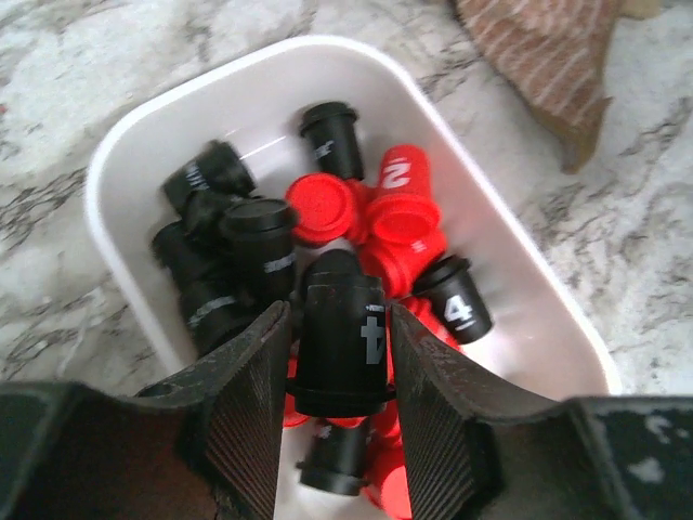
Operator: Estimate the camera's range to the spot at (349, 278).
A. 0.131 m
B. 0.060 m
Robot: A. 0.131 m
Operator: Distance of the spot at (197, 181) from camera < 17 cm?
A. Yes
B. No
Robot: B. No
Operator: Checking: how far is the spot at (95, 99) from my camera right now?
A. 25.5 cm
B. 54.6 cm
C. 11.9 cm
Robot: A. 25.5 cm
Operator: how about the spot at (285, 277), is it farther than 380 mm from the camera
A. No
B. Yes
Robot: A. No
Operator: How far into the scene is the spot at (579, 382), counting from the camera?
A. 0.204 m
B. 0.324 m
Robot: A. 0.204 m
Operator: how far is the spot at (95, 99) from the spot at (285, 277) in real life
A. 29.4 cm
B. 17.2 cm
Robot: B. 17.2 cm
